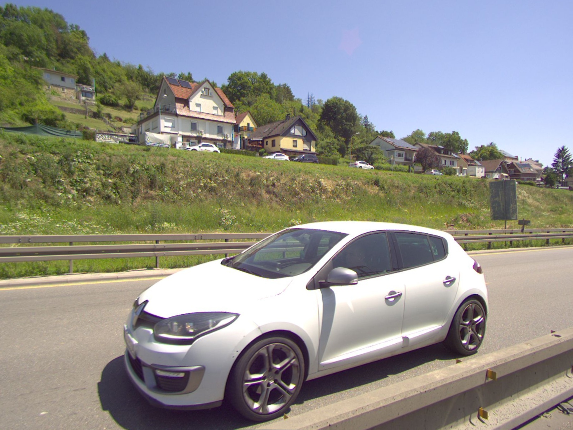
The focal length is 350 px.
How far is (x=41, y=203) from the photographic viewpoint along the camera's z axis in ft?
54.8

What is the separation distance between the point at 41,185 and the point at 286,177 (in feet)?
68.0

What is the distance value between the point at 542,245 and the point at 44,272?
844 inches

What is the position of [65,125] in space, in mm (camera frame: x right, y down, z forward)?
(-25383, -9873, 39334)

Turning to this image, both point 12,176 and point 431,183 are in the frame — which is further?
point 431,183

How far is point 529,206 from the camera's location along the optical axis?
5499cm

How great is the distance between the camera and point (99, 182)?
20.1 meters

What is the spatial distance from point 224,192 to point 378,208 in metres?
17.2

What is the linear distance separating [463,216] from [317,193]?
13.3 meters

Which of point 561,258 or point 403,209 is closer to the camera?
point 561,258

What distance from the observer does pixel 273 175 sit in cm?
3186

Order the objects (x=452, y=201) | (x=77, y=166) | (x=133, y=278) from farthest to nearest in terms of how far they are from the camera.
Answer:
(x=452, y=201) > (x=77, y=166) > (x=133, y=278)

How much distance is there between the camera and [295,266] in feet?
12.5

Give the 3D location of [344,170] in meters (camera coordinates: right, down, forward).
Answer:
(7.23, -5.36, 44.69)

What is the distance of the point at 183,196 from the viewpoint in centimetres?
2356

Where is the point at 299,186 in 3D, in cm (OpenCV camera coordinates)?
(120, -253, 3334)

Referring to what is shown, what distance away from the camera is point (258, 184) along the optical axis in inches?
1174

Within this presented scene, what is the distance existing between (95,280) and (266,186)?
2355 cm

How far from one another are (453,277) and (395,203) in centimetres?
3688

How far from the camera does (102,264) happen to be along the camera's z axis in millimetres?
8825

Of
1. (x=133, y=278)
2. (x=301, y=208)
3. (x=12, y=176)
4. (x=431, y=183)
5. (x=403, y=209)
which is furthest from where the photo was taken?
(x=431, y=183)

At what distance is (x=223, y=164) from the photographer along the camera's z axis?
3121 centimetres

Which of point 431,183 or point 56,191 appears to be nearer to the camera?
point 56,191
